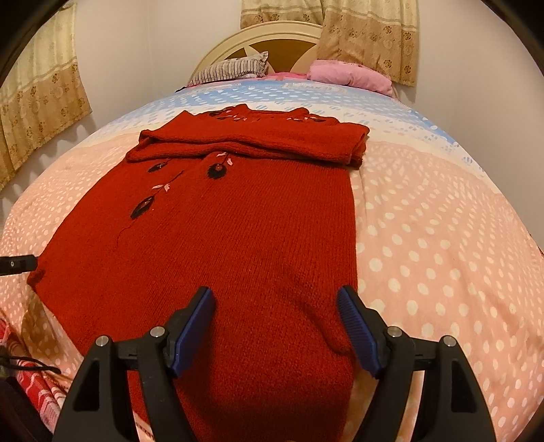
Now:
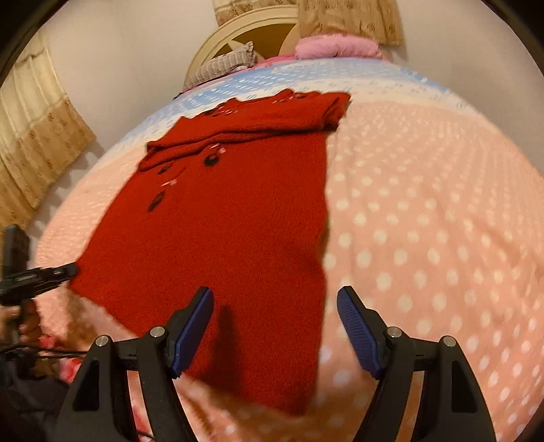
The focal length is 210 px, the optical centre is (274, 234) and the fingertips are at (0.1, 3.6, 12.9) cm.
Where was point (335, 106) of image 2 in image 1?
[361, 142]
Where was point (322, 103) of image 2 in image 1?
[349, 135]
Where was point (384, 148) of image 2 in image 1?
[408, 199]
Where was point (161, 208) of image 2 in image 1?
[149, 216]
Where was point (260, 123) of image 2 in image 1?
[279, 141]
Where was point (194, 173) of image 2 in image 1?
[194, 182]
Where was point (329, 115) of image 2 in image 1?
[356, 150]
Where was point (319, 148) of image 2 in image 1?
[342, 185]
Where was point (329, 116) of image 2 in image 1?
[356, 152]
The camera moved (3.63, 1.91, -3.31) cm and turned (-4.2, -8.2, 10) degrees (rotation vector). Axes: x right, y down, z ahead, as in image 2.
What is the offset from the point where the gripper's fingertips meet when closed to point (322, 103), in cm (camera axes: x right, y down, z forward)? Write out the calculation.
Same point in image 1: (349, 135)
Lens distortion: noticeable, but triangulation still works here
Corrected for the turn = (349, 135) rotated by (4.2, 8.2, -10) degrees = (367, 93)
Parallax in x = 367 - 322 = 45 px
Pixels from centre = 367 - 274 = 93 px
Depth = (focal length * move right - pixels from centre * move ahead) / parallax = (210 * 3.63 - 93 * (-3.31)) / 45 = (762.3 - (-307.83)) / 45 = 1070.13 / 45 = 23.8 cm
Right of the camera: about 6.5 cm
Down from the camera: about -17.8 cm
Offset = (right, down, depth) - fingertips = (6.5, -17.8, 23.8) - (0.1, 3.6, 12.9) = (6.4, -21.4, 10.9) cm
Between the fingers? no
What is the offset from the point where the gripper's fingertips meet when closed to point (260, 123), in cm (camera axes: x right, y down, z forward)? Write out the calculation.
Same point in image 1: (279, 141)
Lens distortion: noticeable, but triangulation still works here
Corrected for the turn = (279, 141) rotated by (4.2, 8.2, -10) degrees = (291, 119)
Parallax in x = 291 - 260 = 31 px
Pixels from centre = 291 - 274 = 17 px
Depth = (focal length * move right - pixels from centre * move ahead) / parallax = (210 * 3.63 - 17 * (-3.31)) / 31 = (762.3 - (-56.27)) / 31 = 818.57 / 31 = 26.4 cm
Right of the camera: about -1.8 cm
Down from the camera: about -15.5 cm
Offset = (right, down, depth) - fingertips = (-1.8, -15.5, 26.4) - (0.1, 3.6, 12.9) = (-1.9, -19.1, 13.5) cm
Between the fingers? no
